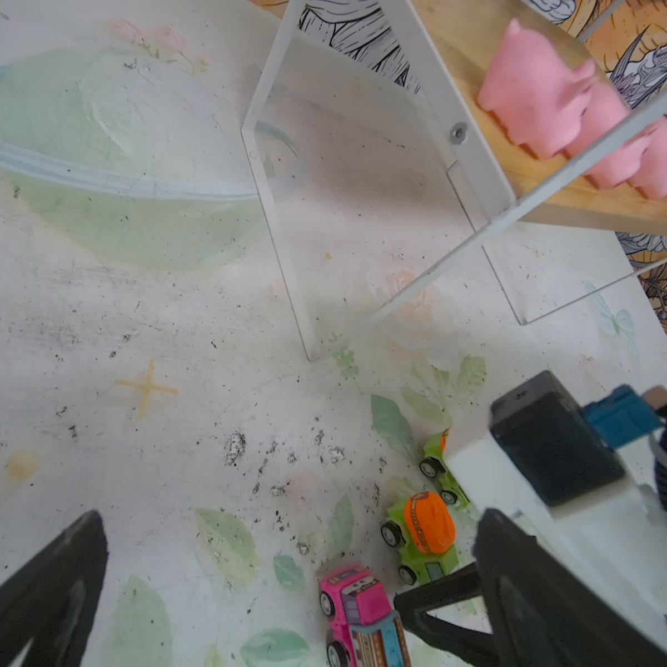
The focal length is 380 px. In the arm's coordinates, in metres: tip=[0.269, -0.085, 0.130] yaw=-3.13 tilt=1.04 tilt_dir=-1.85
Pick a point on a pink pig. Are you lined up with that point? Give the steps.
Pink pig: pixel (534, 95)
Going straight down, the gripper lands at: (183, 543)
Gap right in the image ≈ 0.076 m
Gap up in the image ≈ 0.138 m
Image right, in the arm's axes = (cos(yaw), sin(yaw)) = (cos(-3.13), sin(-3.13)) = (-1.000, -0.012)
Image up, in the arm's axes = (-sin(yaw), cos(yaw)) = (0.012, -1.000)
Move = gap right * image right + gap up * image up = 0.076 * (-1.000, -0.012) + 0.138 * (0.012, -1.000) = (-0.074, -0.139) m
Goal = tip + move = (0.269, -0.085) + (-0.074, -0.139) = (0.195, -0.224) m
Distance to move = sqrt((-0.074)^2 + (-0.139)^2) = 0.157 m
Lined up (within 0.02 m)? 0.157 >= 0.02, so no
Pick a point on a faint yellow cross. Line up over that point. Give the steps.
Faint yellow cross: pixel (145, 385)
Going straight down, the gripper lands at: (183, 543)
Gap right in the image ≈ -0.030 m
Gap up in the image ≈ 0.072 m
Image right, in the arm's axes = (cos(yaw), sin(yaw)) = (cos(-3.13), sin(-3.13)) = (-1.000, -0.012)
Image up, in the arm's axes = (-sin(yaw), cos(yaw)) = (0.012, -1.000)
Move = gap right * image right + gap up * image up = -0.030 * (-1.000, -0.012) + 0.072 * (0.012, -1.000) = (0.031, -0.072) m
Goal = tip + move = (0.269, -0.085) + (0.031, -0.072) = (0.300, -0.157) m
Distance to move = sqrt(0.031^2 + (-0.072)^2) = 0.078 m
Lined up before the move (within 0.02 m)? 0.078 >= 0.02, so no
